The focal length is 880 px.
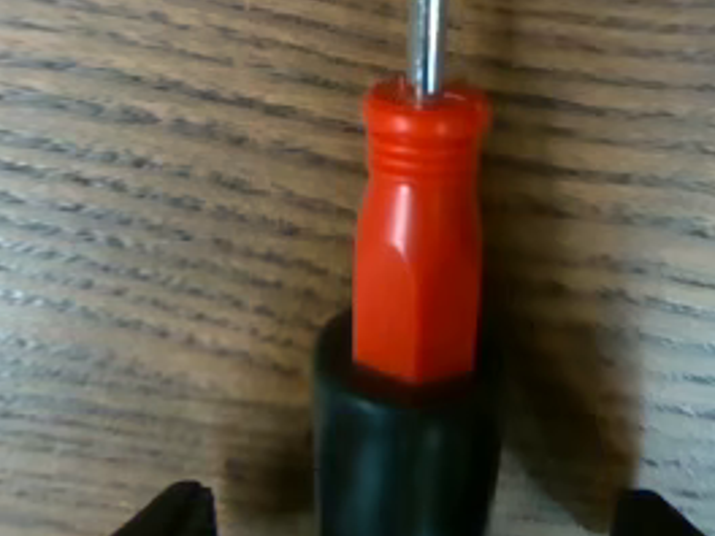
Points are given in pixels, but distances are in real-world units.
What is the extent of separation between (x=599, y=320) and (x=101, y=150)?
52mm

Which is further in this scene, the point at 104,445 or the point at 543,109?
the point at 104,445

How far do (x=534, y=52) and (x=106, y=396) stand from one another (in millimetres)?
59

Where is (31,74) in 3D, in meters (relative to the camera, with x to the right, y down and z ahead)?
(-0.030, -0.018, 0.082)

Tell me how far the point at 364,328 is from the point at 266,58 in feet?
0.085

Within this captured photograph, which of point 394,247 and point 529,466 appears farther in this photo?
point 529,466

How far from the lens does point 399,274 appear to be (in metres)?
0.074

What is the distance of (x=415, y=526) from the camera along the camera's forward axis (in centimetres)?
8.0

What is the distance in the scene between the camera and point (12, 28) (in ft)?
0.262

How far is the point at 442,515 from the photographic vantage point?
80 mm

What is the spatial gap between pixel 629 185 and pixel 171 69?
1.73 inches

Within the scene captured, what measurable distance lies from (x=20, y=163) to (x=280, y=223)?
0.084 feet

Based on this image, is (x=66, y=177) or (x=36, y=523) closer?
(x=66, y=177)

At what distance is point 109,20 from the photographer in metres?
0.079

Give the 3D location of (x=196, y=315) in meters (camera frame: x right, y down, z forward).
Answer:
(-0.017, 0.005, 0.093)

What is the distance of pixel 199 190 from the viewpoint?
0.086m

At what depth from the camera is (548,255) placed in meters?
0.086

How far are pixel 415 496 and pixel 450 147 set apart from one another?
0.031 meters

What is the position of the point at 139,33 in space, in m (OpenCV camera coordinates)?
(-0.019, -0.021, 0.079)

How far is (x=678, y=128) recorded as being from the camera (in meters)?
0.079

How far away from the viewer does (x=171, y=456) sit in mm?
103
